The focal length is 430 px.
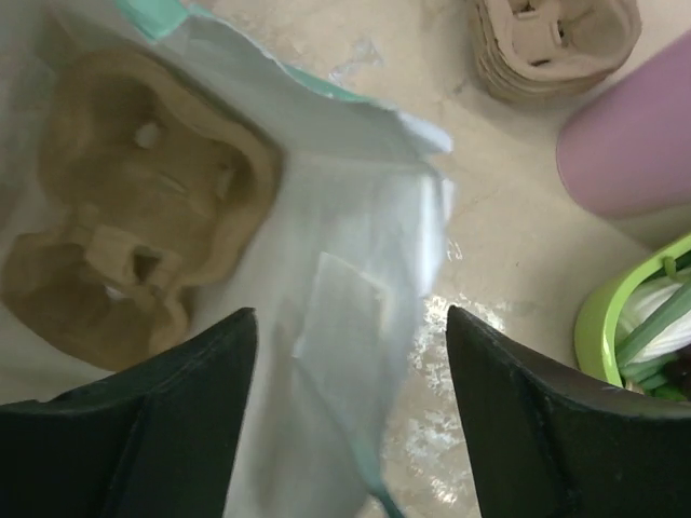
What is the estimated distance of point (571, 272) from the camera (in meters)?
0.349

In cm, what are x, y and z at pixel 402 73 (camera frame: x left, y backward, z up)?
(-4.0, -35.0, 15.9)

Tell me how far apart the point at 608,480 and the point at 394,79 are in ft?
1.130

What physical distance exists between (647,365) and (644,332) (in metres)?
0.069

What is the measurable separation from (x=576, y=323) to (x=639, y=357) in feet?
0.212

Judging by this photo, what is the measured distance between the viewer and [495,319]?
34.3 centimetres

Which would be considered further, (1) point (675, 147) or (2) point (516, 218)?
(2) point (516, 218)

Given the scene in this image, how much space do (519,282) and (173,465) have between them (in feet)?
1.038

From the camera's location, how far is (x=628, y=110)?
272mm

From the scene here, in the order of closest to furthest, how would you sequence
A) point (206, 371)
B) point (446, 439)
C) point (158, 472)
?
point (158, 472) → point (206, 371) → point (446, 439)

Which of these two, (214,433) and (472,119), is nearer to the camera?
(214,433)

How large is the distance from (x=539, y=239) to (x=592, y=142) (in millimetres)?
82

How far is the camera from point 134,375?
0.283ft

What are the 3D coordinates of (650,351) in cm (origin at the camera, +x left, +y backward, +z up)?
(-19.8, -28.1, -5.7)

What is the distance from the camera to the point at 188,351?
0.101 m

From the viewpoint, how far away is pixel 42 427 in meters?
0.047

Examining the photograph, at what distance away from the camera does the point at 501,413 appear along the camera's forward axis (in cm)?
9.3

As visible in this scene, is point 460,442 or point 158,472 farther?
point 460,442

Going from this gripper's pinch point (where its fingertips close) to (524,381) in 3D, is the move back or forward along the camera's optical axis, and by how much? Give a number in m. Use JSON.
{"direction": "back", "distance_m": 0.067}

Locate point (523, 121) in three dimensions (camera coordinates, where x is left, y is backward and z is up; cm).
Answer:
(-14.2, -35.3, 12.1)

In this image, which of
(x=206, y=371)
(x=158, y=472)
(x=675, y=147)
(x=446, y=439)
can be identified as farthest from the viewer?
(x=446, y=439)

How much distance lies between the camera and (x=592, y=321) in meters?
0.295

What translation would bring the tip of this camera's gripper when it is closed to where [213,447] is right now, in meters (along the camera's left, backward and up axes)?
(0.033, 0.047, -0.026)

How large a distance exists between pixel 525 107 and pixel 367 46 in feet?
0.463

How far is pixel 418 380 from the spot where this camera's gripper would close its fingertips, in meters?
0.209

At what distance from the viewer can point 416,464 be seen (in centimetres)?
33.4

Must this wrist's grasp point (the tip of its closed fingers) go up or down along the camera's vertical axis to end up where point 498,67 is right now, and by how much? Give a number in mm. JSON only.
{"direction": "up", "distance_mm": 154}
